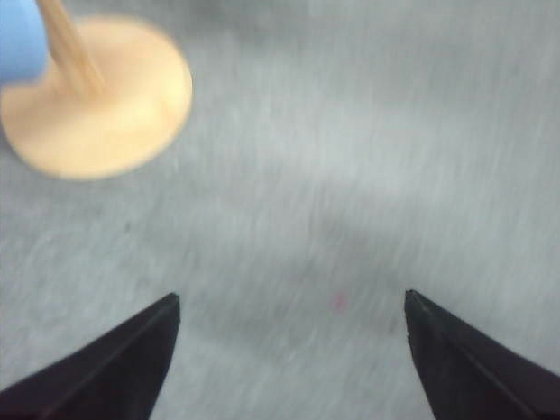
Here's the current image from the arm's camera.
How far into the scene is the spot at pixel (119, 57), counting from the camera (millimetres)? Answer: Roughly 341 millimetres from the viewpoint.
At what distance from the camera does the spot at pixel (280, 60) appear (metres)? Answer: The depth is 0.357 metres.
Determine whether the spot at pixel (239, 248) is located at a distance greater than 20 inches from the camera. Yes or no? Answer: no
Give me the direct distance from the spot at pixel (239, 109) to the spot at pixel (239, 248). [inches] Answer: Best guess: 4.7 inches.
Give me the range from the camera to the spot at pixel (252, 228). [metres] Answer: It's roughly 0.294 metres from the lens.
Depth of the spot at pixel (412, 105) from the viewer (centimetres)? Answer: It's roughly 33.6 centimetres from the lens.
